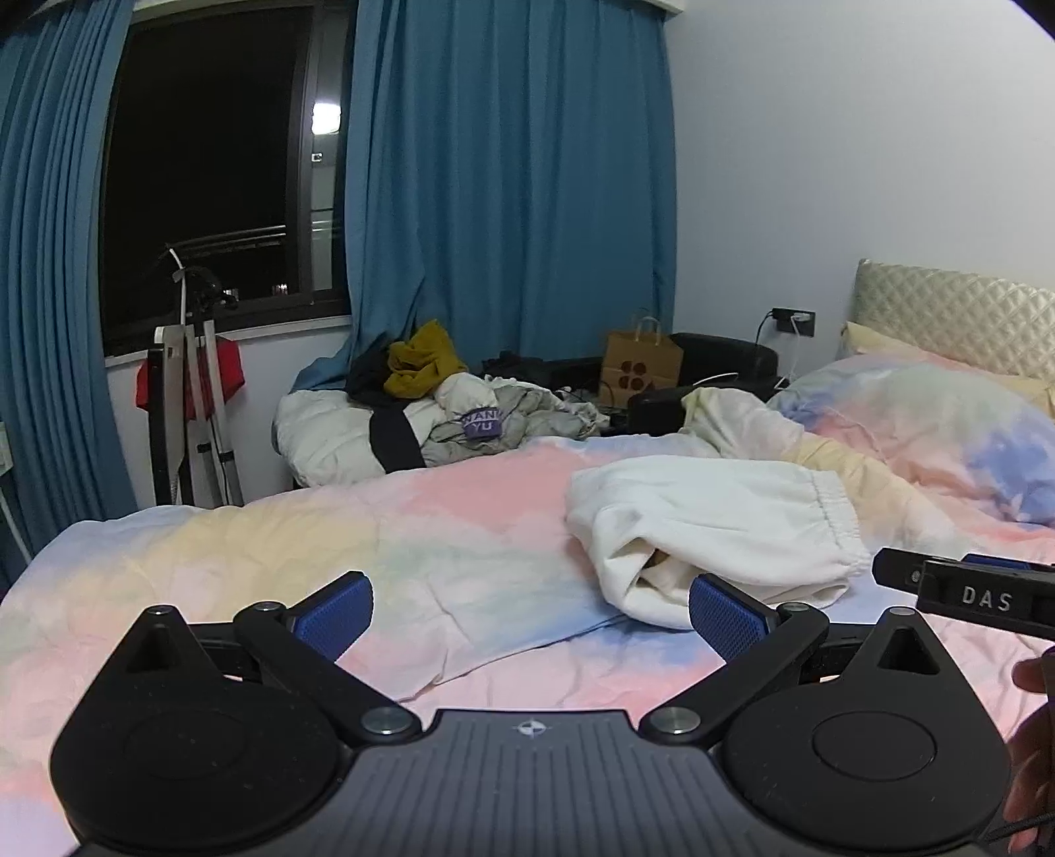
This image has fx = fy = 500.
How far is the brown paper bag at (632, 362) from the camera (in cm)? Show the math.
True span ≈ 31.9 cm
Edges: (601, 376), (675, 344)
Apparent span = √((675 - 601)² + (376 - 344)²) = 81 px
Distance = focal length · true span / apparent span = 500 · 31.9 / 81 = 196.9 cm
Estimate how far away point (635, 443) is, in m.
0.936
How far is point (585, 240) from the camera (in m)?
1.944
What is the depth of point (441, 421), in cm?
136.3
